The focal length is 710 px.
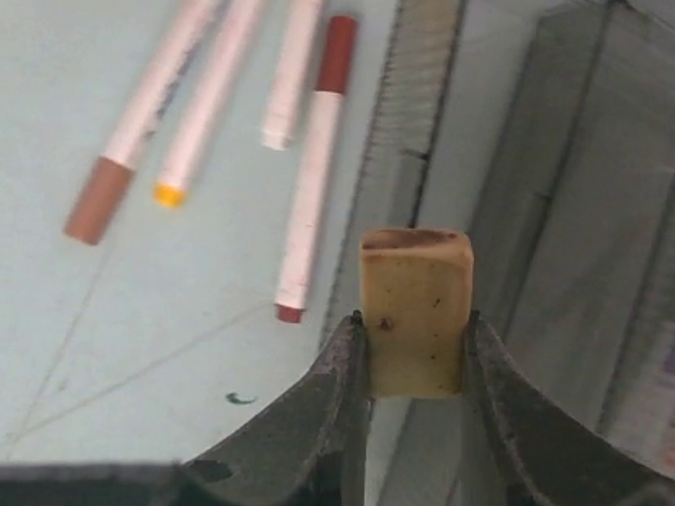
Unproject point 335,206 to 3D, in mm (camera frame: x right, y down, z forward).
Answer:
(0, -19, 294)

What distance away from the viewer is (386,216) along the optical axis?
195 millimetres

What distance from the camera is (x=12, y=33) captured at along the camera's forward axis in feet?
0.818

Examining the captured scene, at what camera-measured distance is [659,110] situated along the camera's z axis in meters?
0.273

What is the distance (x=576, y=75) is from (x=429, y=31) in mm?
94

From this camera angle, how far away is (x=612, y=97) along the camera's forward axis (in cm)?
26.6

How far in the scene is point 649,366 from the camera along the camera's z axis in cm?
21.2

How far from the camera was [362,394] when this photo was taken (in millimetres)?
101

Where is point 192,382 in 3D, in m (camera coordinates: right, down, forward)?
(-0.056, 0.051, 0.284)

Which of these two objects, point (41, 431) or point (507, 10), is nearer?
point (41, 431)

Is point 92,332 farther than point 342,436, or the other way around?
point 92,332

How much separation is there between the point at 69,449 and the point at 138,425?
25mm

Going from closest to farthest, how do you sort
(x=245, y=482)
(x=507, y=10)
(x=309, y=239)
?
(x=245, y=482), (x=309, y=239), (x=507, y=10)

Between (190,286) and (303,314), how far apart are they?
4.5 centimetres

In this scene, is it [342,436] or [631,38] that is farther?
[631,38]

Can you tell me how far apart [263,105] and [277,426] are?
207mm

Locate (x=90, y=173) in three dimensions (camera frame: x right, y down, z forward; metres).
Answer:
(-0.087, -0.028, 0.263)

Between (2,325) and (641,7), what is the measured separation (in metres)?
0.259

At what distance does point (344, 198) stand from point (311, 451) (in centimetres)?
21.9

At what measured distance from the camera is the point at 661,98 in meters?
0.273

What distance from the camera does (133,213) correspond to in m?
0.269

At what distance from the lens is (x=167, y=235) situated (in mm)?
274

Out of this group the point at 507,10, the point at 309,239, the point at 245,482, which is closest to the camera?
the point at 245,482
